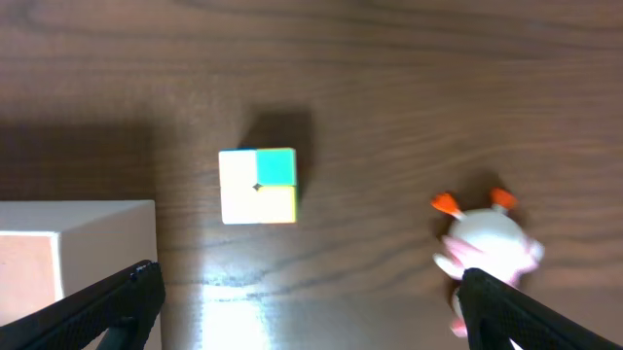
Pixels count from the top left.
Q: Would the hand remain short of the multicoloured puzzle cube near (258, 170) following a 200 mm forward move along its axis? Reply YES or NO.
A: NO
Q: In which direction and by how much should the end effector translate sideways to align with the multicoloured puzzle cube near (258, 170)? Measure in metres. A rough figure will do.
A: left by 0.03 m
